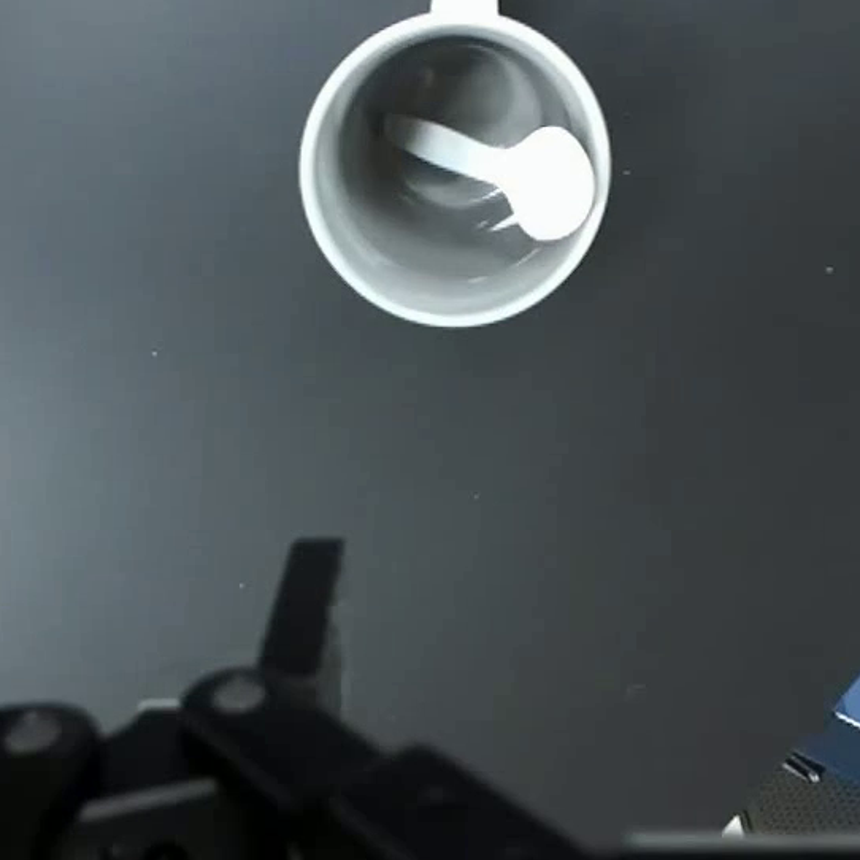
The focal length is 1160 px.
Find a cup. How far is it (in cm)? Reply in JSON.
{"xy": [424, 245], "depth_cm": 39.6}
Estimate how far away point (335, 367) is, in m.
0.476
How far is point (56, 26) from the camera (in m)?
0.428
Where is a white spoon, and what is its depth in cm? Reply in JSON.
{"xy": [538, 168], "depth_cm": 33.3}
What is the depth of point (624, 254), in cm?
45.4
